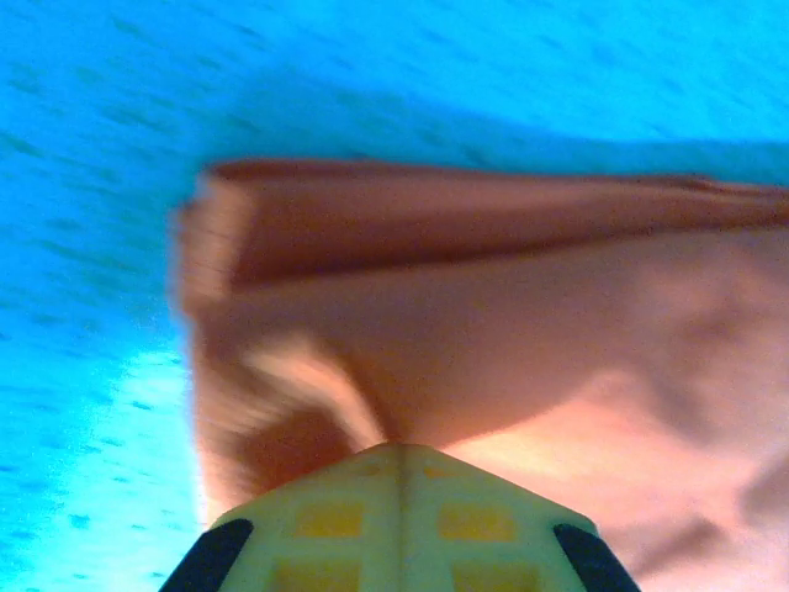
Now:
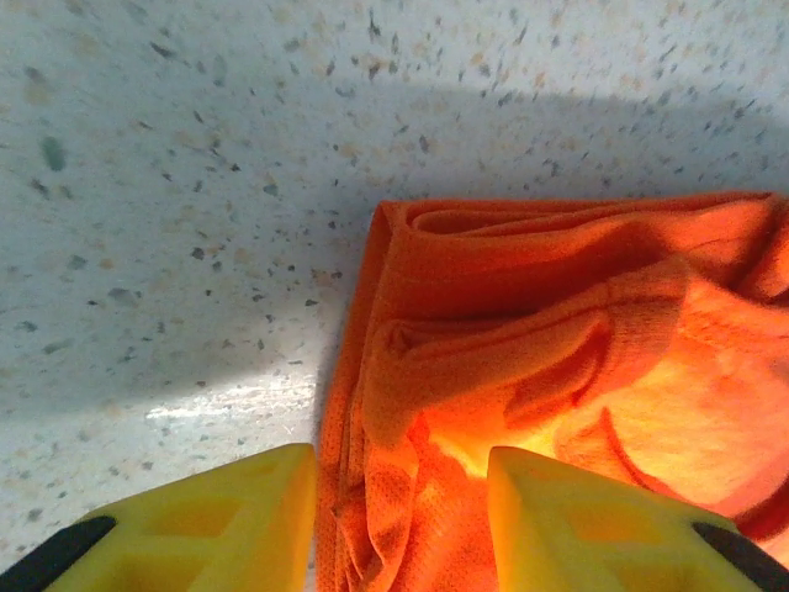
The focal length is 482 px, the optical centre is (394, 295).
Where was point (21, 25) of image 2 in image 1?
out of view
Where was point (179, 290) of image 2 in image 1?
out of view
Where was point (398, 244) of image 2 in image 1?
moved
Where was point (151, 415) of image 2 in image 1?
out of view
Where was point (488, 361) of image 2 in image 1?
moved
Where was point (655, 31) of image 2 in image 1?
out of view
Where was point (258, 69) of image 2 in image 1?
out of view
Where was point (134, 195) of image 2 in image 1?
out of view
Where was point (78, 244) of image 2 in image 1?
out of view
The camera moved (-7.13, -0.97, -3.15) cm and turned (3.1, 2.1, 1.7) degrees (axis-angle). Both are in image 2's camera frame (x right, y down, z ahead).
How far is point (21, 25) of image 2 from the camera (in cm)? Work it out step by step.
In image 1: out of view, so can't triangulate
Estimated depth ≈ 7.8 cm
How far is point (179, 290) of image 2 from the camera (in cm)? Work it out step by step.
In image 1: out of view, so can't triangulate
Estimated depth ≈ 9.9 cm
